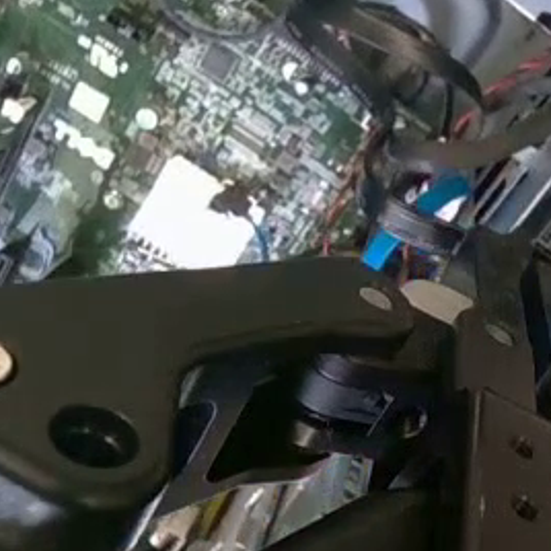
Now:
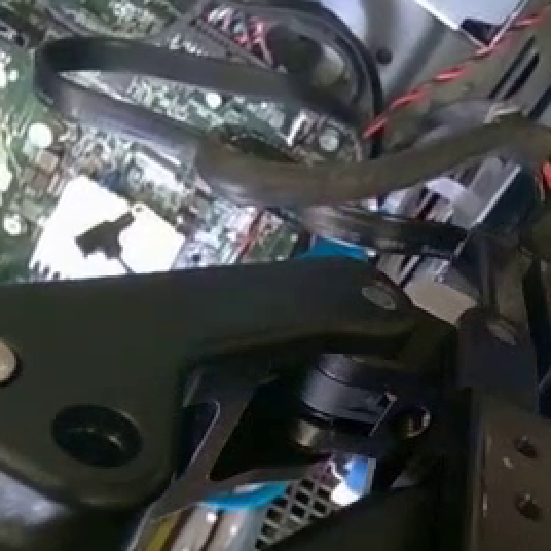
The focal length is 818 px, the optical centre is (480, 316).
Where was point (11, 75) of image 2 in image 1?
[121, 67]
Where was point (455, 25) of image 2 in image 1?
[533, 18]
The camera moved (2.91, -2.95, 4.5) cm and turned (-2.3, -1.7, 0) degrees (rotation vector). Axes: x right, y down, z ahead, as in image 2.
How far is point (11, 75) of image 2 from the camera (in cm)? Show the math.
Same point in image 1: (121, 67)
Lens distortion: too large to triangulate
Depth by eye ≈ 28.3 cm
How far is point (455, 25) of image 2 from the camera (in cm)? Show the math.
Same point in image 1: (533, 18)
Lens distortion: small
Without the rotation = (533, 18) rotated by (2.3, 1.7, 0) degrees = (558, -21)
Disparity in x = 558 - 455 = 103 px
Pixels from centre = 558 - 480 = 78 px
Depth = (focal length × move right - pixels from centre × move ahead) / disparity = (818 × 2.91 - 78 × 4.5) / 103 = (2380.38 - 351) / 103 = 2029.38 / 103 = 19.7 cm
